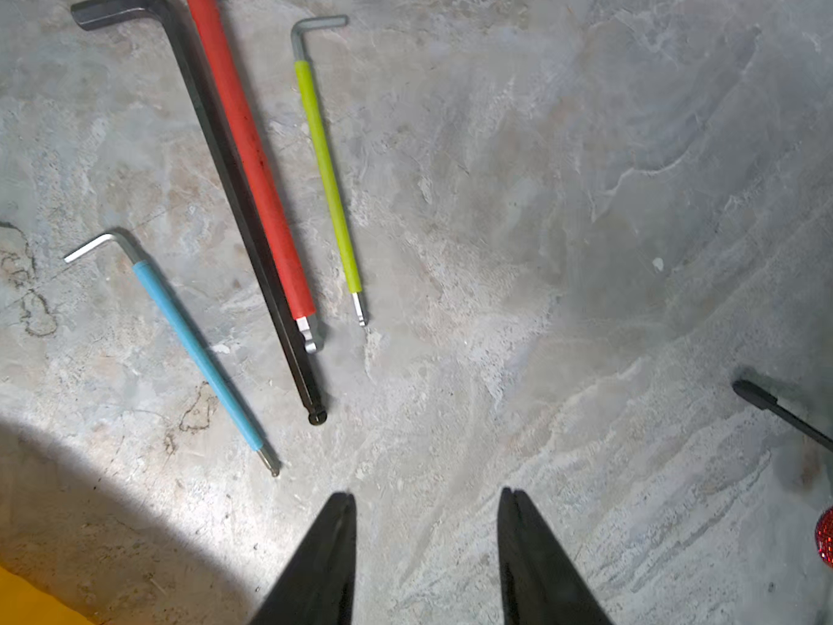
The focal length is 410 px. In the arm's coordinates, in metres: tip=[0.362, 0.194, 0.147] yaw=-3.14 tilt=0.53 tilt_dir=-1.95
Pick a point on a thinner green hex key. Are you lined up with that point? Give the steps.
Thinner green hex key: pixel (314, 23)
Where the gripper would land: (365, 381)
Offset right in the picture ≈ -0.031 m
Offset up in the picture ≈ 0.185 m
Picture right, in the arm's axes = (cos(yaw), sin(yaw)) = (cos(-3.14), sin(-3.14)) = (-1.000, -0.002)
Picture up, in the arm's axes = (-sin(yaw), cos(yaw)) = (0.002, -1.000)
Move = offset right * picture right + offset up * picture up = -0.031 * (-1.000, -0.002) + 0.185 * (0.002, -1.000) = (0.031, -0.185) m
Goal = tip + move = (0.362, 0.194) + (0.031, -0.185) = (0.393, 0.009) m
Distance to move = sqrt(0.031^2 + (-0.185)^2) = 0.188 m
Lined up (within 0.02 m)? 0.188 >= 0.02, so no
